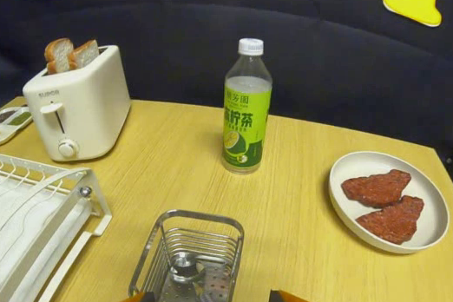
What's the 3D distance the white toaster at pixel (80, 105) to the wooden table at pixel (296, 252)? Reply in plain English. 35.7 cm or so.
Would the green-labelled bottle go between two walls 10 cm apart? yes
What's the range from the camera to the white plate? Reply in plain English. Its depth is about 34.1 cm.
Where along the depth axis is the white toaster, counting from the camera? Reply in plain English. 35.4 cm from the camera.
I want to know how far the white plate at pixel (430, 197) is from the green-labelled bottle at pixel (246, 109). Reply in plain English. Straight line: 31.1 cm.
